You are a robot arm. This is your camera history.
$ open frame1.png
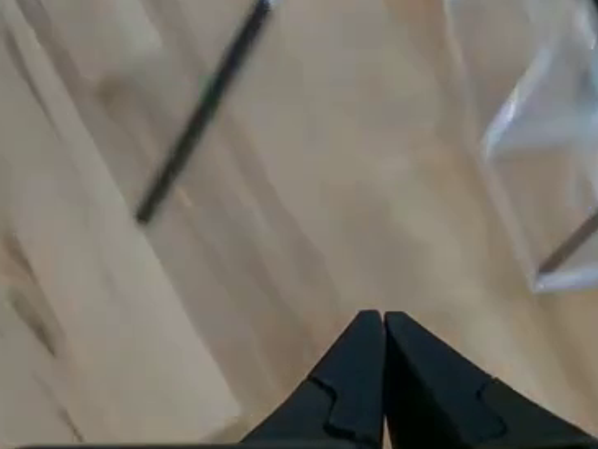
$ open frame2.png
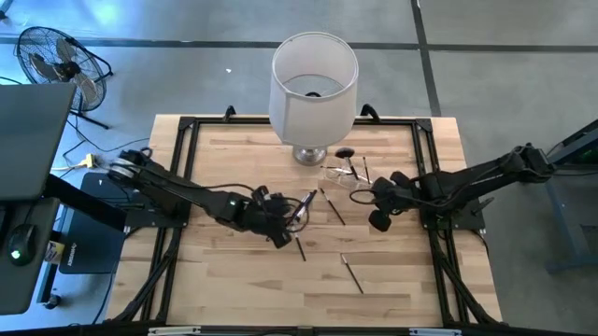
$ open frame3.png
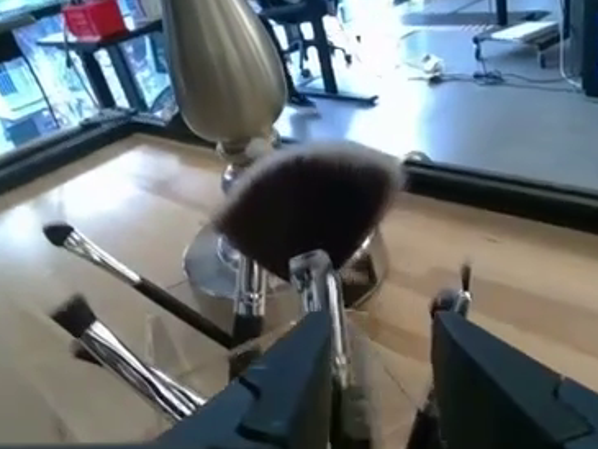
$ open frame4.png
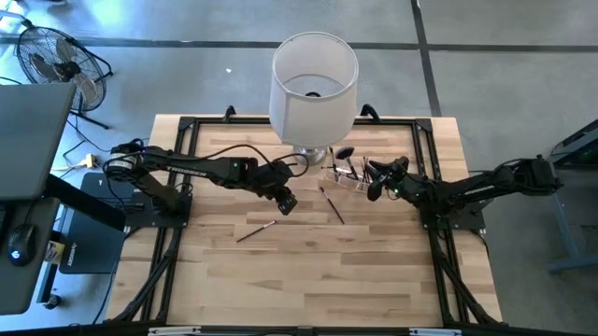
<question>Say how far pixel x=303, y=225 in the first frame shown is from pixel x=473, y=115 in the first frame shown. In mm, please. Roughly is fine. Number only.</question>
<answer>80</answer>
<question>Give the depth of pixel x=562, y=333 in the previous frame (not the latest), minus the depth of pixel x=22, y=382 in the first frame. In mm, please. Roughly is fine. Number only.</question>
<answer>48</answer>
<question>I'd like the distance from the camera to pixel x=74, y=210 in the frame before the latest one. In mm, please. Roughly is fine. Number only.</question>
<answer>542</answer>
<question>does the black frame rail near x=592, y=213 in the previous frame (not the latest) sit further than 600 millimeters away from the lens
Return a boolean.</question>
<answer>False</answer>
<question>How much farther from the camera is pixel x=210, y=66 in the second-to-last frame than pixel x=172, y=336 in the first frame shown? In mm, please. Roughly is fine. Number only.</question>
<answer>63</answer>
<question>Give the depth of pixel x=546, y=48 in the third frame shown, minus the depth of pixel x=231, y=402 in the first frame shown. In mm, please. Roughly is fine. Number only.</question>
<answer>2755</answer>
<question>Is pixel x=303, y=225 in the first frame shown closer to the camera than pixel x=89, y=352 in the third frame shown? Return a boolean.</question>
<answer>False</answer>
